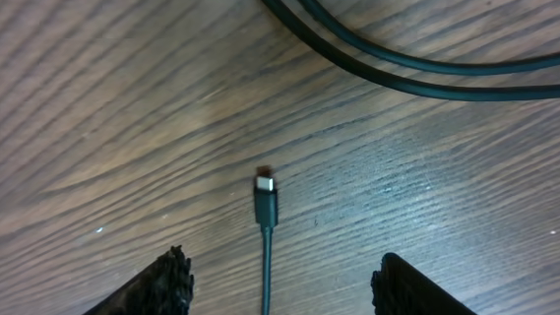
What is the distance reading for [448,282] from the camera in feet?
0.59

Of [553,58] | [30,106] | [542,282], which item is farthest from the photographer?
[542,282]

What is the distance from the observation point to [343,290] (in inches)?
7.38

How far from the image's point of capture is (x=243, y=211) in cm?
16.9

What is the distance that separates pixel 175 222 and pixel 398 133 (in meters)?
0.12

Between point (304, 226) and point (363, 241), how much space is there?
0.03 m

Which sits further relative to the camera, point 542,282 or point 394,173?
point 542,282

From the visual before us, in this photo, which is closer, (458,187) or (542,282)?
(458,187)

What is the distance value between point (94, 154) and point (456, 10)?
0.17 m

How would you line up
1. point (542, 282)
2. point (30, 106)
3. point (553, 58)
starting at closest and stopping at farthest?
point (553, 58) < point (30, 106) < point (542, 282)

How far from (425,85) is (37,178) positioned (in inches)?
7.75

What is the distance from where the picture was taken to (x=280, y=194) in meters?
0.16

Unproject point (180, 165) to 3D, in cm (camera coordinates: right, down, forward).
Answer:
(-4.9, 0.4, 16.0)

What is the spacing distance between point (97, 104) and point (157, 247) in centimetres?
8.4

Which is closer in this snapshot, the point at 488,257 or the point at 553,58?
the point at 553,58

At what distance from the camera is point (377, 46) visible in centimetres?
12.7

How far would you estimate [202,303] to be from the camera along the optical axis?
20.1 centimetres

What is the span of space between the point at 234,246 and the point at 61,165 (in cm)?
9.9

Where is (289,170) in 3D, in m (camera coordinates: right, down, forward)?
(0.005, 0.006, 0.156)

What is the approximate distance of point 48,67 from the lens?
144 mm

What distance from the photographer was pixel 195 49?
13.5cm

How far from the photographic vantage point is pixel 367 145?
148mm

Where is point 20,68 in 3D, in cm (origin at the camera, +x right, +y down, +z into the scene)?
(-11.7, -4.0, 14.5)
